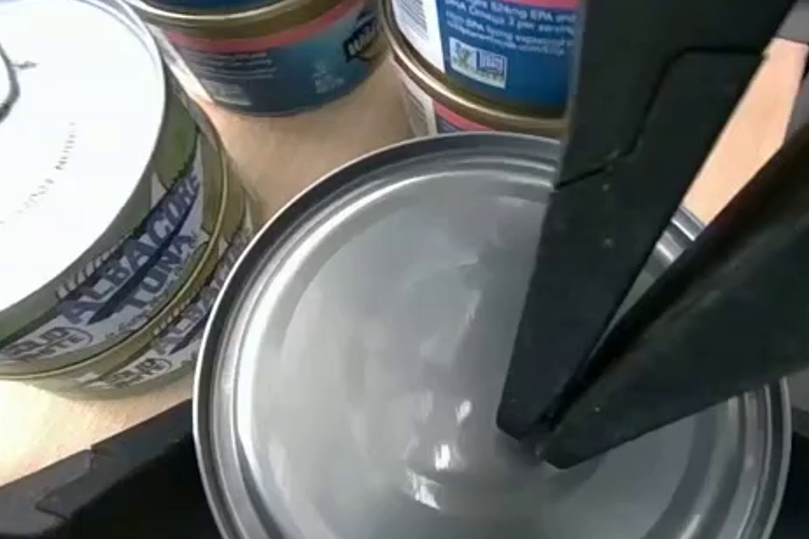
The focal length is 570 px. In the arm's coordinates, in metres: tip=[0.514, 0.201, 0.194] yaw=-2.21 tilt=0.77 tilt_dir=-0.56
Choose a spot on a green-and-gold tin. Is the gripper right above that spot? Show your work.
Green-and-gold tin: at (18, 191)
Spot straight below the gripper: (477, 401)
Gap right in the image ≈ -0.086 m
Gap up in the image ≈ 0.037 m
Image right, in the arm's axes = (cos(yaw), sin(yaw)) = (cos(-2.21), sin(-2.21)) = (-0.597, -0.803)
Image up, in the arm's axes = (-sin(yaw), cos(yaw)) = (0.803, -0.597)
Move = gap right · image right + gap up · image up = -0.086 · (-0.597, -0.803) + 0.037 · (0.803, -0.597) = (0.081, 0.047) m
Target = tip + move = (0.514, 0.201) + (0.081, 0.047) = (0.595, 0.248) m
Distance to move = √(0.081² + 0.047²) = 0.094 m
Lined up (within 0.02 m)? 0.094 ≥ 0.02, so no
